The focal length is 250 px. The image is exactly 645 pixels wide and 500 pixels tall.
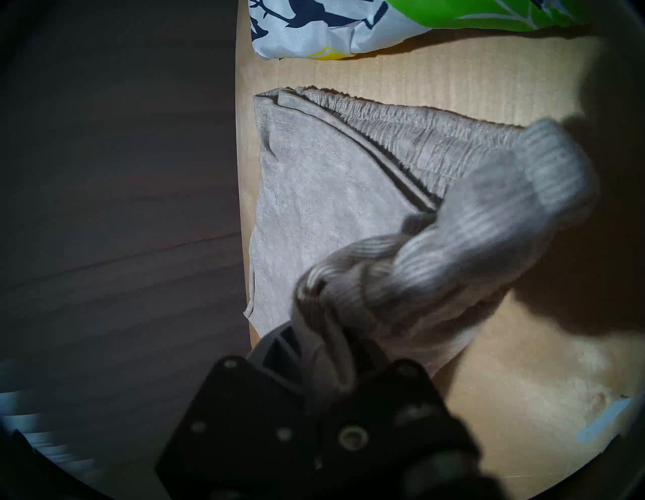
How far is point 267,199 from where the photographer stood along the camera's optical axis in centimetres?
28.4

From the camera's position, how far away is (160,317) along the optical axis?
1.010 m

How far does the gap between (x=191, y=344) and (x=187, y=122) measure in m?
1.027

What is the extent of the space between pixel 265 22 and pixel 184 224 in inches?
33.89

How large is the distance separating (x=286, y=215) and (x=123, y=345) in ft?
3.901

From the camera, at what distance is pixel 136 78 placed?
22.43 inches

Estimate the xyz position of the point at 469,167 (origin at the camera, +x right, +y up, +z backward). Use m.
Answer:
(0.072, 0.038, -0.109)

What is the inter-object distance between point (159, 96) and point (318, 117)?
74.3 cm

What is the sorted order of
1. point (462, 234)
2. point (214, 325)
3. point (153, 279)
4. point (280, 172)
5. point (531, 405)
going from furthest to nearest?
point (214, 325), point (153, 279), point (280, 172), point (531, 405), point (462, 234)

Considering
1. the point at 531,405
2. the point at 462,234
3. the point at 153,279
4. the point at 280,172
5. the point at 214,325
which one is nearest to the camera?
the point at 462,234

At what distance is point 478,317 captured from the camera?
11.3 centimetres

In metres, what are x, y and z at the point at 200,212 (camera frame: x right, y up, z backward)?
(-0.449, 0.137, -0.902)

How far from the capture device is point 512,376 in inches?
4.80

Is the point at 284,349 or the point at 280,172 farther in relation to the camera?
the point at 280,172

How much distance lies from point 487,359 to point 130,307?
1.179 m

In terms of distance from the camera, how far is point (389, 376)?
7.0 centimetres

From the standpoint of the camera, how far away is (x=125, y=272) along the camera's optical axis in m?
0.839

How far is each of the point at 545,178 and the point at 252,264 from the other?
1.268 ft

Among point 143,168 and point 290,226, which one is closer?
point 290,226

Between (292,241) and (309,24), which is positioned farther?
(292,241)

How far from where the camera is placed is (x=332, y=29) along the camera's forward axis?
0.393 ft

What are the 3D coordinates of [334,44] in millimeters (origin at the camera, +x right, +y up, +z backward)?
(9, 121, -131)

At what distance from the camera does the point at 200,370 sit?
131.7cm
